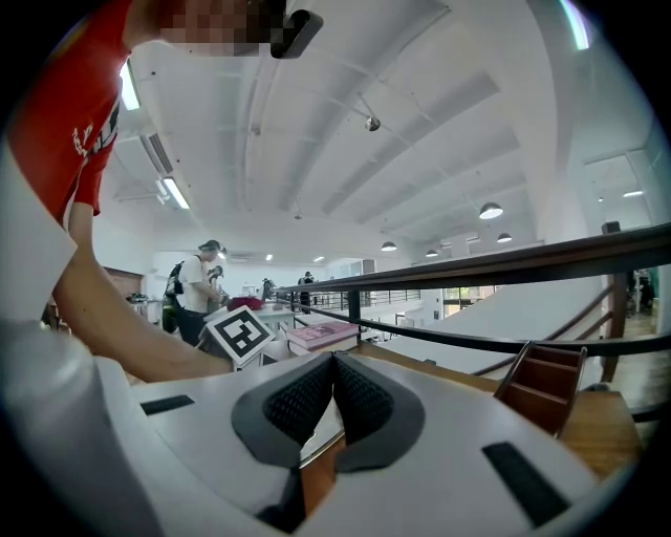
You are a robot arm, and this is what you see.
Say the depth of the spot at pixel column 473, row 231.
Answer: About 4857 millimetres from the camera.
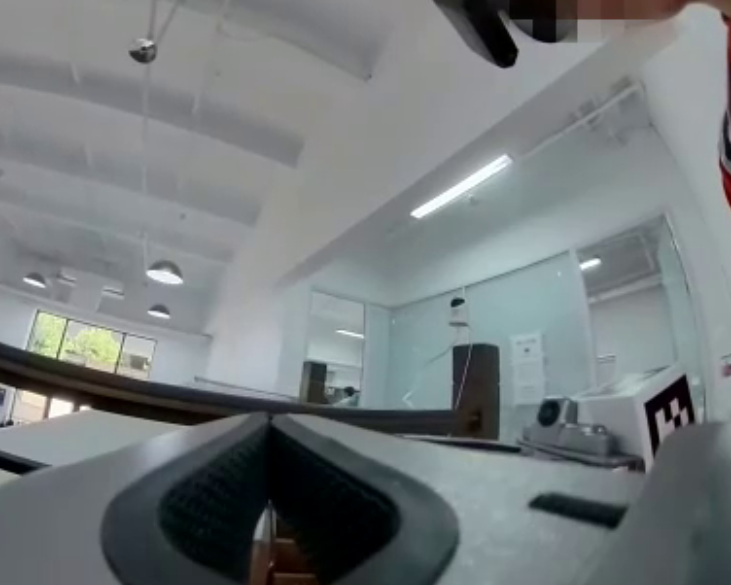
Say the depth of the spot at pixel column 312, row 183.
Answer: About 2920 millimetres from the camera.
